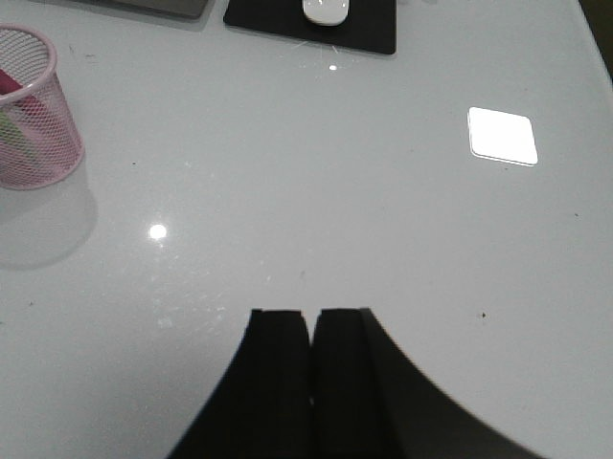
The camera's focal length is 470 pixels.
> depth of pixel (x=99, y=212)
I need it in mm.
393 mm
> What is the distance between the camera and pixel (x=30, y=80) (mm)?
390 mm
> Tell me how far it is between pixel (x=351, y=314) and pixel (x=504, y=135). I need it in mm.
462 mm
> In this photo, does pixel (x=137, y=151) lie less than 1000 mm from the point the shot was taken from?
yes
